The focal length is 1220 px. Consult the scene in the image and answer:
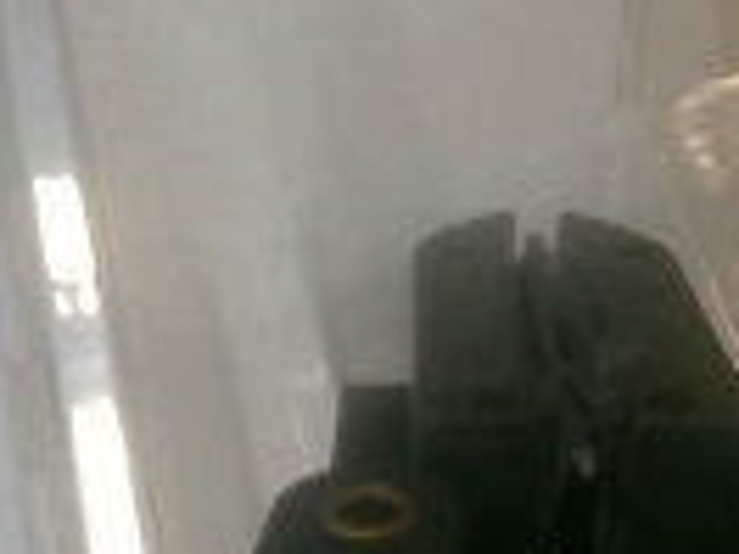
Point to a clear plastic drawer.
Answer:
(181, 120)

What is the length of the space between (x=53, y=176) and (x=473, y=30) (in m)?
0.072

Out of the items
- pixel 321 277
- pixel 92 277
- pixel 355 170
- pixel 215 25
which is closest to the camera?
pixel 92 277

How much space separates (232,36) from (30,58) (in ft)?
0.141

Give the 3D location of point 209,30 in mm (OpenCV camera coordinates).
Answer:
(-19, -30, 147)

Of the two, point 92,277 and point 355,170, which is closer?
point 92,277

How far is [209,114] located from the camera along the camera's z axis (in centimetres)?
16.4

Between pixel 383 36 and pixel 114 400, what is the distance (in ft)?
0.254

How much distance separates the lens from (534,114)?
0.182 meters

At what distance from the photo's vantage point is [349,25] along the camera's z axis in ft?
0.503

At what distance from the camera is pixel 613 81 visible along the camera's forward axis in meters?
0.178

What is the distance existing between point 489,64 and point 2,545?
4.27 inches

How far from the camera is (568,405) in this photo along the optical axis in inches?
3.30

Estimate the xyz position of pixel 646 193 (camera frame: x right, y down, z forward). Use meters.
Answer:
(0.047, -0.014, 0.205)

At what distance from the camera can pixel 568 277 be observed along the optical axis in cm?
9.7

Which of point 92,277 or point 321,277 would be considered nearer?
point 92,277

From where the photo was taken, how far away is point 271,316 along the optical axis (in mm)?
207

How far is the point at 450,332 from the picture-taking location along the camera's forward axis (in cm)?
9.0
